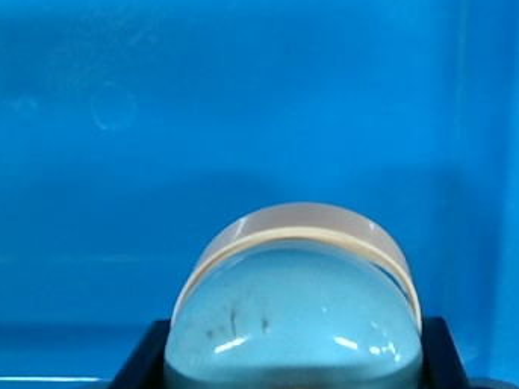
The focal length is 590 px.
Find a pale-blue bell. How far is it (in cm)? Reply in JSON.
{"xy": [298, 345], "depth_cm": 11.4}
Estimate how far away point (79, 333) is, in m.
0.21
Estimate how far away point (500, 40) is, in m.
0.17
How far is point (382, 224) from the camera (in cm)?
20.1
